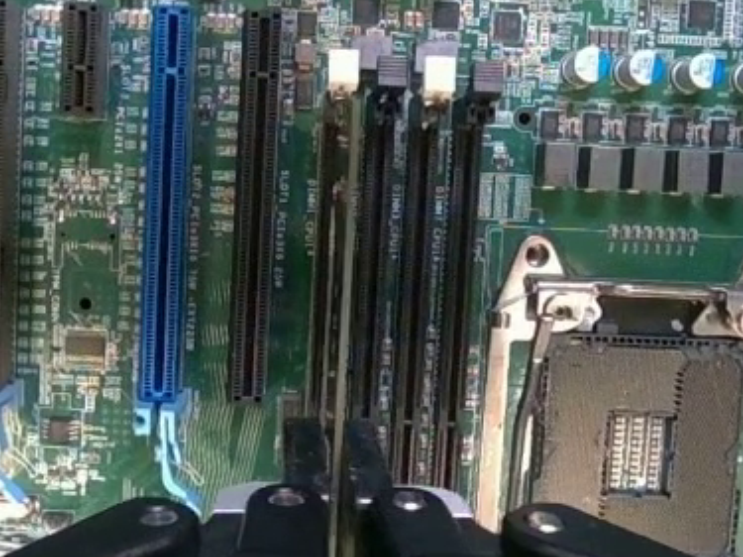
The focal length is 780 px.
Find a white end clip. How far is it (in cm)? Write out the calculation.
Position in the image: (345, 74)
Edges: (343, 48), (343, 98)
Apparent span = 98 - 48 = 50 px
Physical span ~ 1.1 cm
Depth = focal length * physical span / apparent span = 780 * 1.1 / 50 = 17.2 cm
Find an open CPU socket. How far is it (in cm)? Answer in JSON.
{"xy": [642, 425], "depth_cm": 18.6}
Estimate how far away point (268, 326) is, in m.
0.185
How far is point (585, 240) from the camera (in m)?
0.185
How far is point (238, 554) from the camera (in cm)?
9.5
